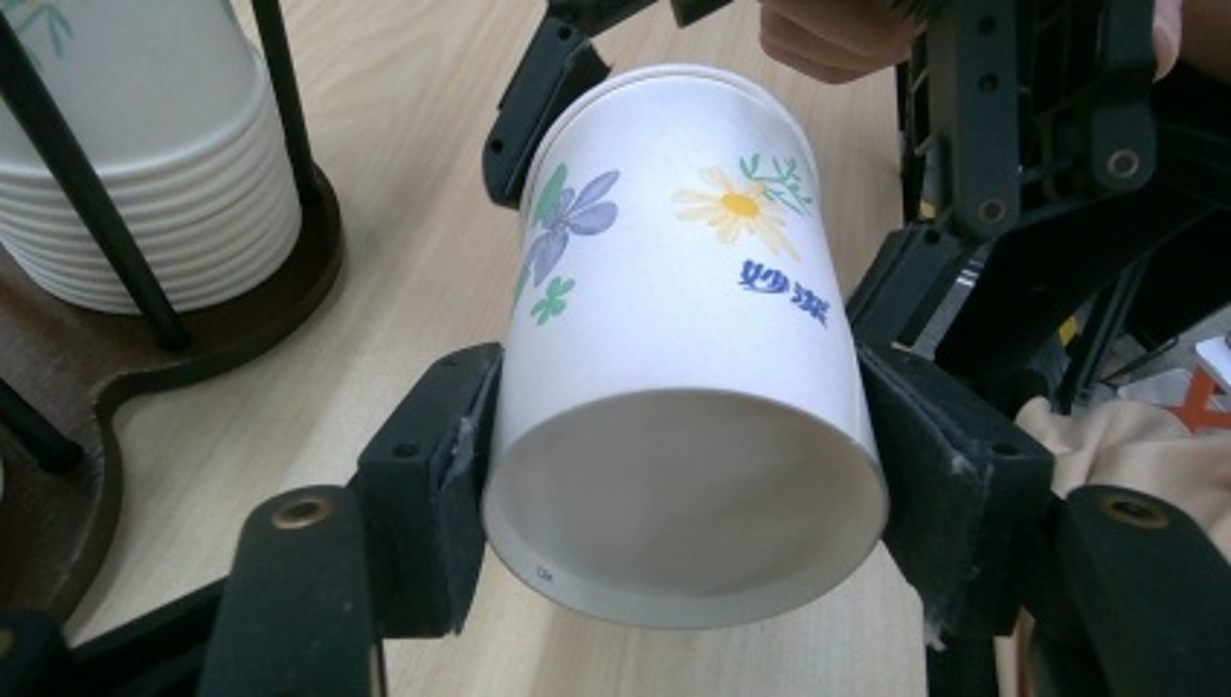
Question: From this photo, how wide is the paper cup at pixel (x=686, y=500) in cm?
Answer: 4.5 cm

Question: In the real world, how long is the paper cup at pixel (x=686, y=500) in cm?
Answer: 8.5 cm

